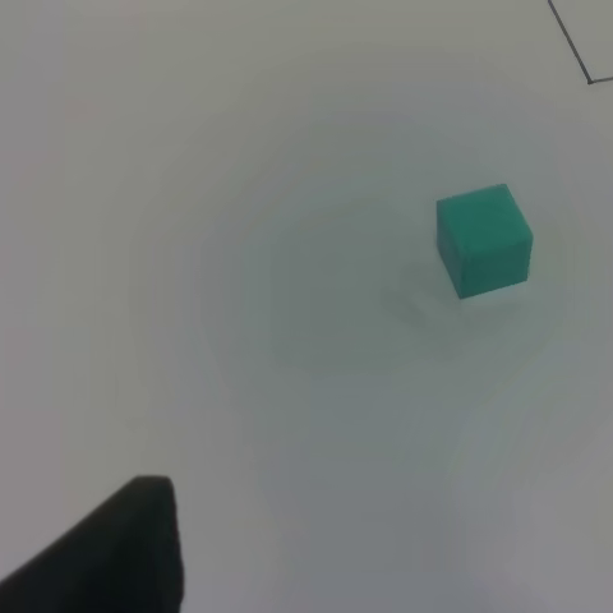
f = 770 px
Question: Right or left: which way to slide the gripper toward the teal cube?
Answer: Right

Question: Quick check: fingertips to the teal cube, along the approach axis, how far?
Answer: 27.5 cm

